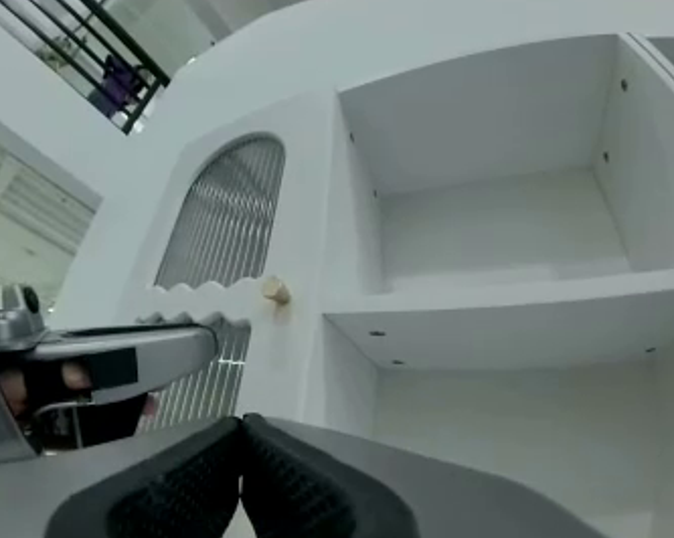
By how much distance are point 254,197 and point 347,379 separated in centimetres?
22.9

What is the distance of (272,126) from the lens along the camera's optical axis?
40.4cm

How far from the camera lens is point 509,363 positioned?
35.9 centimetres

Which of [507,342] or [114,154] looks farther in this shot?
[114,154]

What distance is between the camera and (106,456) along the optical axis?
5.7cm

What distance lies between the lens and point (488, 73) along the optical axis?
36.8 cm

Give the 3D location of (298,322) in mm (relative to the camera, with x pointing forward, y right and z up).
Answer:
(250, -30, -44)

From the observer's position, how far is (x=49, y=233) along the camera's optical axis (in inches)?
68.93

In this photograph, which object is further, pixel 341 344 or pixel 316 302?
pixel 341 344

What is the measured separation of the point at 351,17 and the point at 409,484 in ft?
5.12

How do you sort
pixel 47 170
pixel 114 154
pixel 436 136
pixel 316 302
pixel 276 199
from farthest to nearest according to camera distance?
pixel 114 154
pixel 47 170
pixel 436 136
pixel 276 199
pixel 316 302

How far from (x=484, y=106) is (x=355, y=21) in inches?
41.81

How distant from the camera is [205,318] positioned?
0.28 m

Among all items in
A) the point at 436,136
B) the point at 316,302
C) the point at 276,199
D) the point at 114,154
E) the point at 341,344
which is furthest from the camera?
the point at 114,154

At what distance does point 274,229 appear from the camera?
12.11 inches

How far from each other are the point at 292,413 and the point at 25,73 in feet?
6.07

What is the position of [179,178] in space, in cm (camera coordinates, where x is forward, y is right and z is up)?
(44.1, -25.1, 15.1)

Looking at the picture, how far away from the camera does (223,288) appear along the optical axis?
0.973 feet

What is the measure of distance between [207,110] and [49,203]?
143.7cm

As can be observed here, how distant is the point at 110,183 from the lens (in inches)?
51.07

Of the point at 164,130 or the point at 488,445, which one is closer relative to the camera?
the point at 488,445

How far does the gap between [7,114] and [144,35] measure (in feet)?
9.33

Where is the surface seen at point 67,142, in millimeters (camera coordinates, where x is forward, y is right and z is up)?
(1060, -1294, 654)
